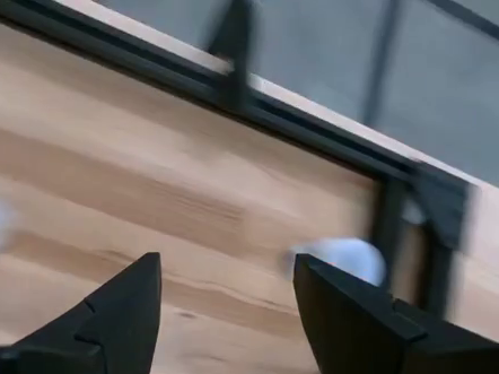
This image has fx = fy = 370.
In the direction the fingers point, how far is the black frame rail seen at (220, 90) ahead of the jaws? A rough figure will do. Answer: 0.18 metres
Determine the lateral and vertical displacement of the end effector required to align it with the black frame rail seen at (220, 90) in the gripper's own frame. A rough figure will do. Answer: 0.01 metres to the right and 0.04 metres up
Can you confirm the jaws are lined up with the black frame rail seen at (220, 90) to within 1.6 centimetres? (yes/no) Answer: no
